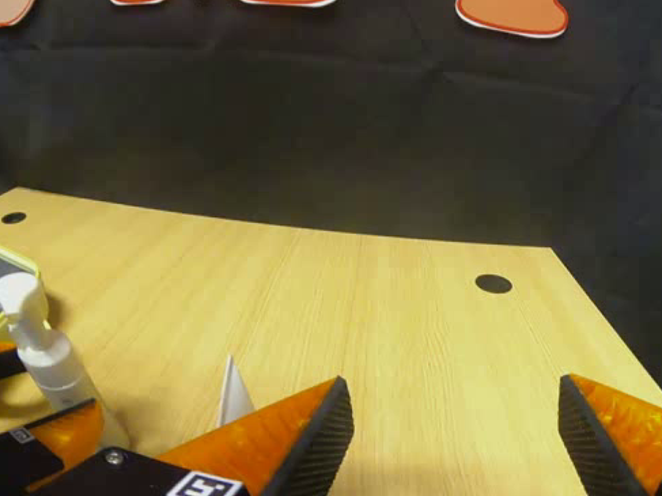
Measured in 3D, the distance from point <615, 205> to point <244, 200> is 62.7 cm.
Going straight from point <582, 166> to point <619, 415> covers 61.8 cm.
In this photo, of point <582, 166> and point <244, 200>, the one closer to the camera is point <582, 166>.
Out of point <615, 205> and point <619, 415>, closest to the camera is point <619, 415>.
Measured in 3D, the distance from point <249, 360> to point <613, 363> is 40.4 cm.
